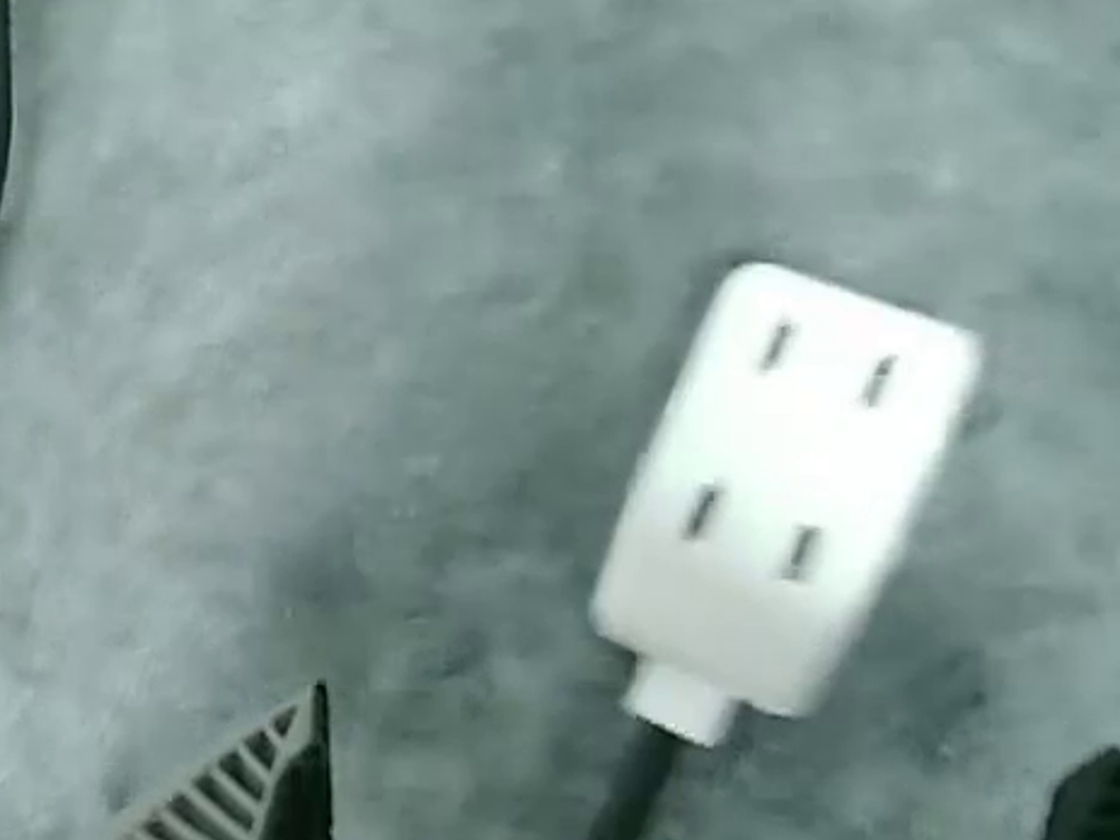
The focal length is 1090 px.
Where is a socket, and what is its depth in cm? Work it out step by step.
Position in the image: (782, 495)
Endpoints: (669, 733), (864, 295)
Span in the image = sqrt((864 - 669)**2 + (733 - 295)**2) = 479 px
True span ~ 5.7 cm
Depth = focal length * true span / span in the image = 1090 * 5.7 / 479 = 13.0 cm
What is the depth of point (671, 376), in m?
0.155
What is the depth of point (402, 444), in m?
0.163
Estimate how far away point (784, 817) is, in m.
0.142
